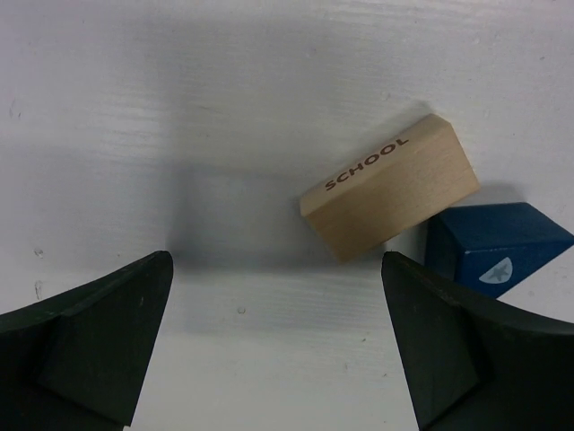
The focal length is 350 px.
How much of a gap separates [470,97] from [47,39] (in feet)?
0.471

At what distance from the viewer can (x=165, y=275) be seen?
142 millimetres

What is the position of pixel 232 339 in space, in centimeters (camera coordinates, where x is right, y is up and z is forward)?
(-3.1, -6.3, 18.1)

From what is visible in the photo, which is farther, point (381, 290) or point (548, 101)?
point (381, 290)

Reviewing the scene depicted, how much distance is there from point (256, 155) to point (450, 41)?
7.7cm

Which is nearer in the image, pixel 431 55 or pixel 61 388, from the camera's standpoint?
pixel 61 388

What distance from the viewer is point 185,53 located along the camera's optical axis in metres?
0.114

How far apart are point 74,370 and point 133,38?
3.90 inches

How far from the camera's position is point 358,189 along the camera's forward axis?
12.4cm

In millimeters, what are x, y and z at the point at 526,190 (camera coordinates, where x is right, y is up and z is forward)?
(95, 11, 141)

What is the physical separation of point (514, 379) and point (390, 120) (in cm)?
9.1

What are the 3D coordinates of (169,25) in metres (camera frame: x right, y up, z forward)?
(-0.039, 0.061, 0.110)

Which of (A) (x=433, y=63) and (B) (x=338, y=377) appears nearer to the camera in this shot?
(A) (x=433, y=63)

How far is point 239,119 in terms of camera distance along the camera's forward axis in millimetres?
125

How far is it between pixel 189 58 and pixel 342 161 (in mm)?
64

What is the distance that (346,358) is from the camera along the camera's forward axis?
18.9 centimetres

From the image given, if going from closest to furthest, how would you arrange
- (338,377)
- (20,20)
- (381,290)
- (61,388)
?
(61,388), (20,20), (381,290), (338,377)

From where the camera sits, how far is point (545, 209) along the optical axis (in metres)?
0.146

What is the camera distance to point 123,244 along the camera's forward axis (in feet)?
0.496

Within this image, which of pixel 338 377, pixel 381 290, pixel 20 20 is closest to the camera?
pixel 20 20

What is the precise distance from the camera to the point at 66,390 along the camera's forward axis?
0.080 m

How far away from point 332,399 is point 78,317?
0.167 metres

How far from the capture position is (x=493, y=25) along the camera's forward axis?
0.367 ft
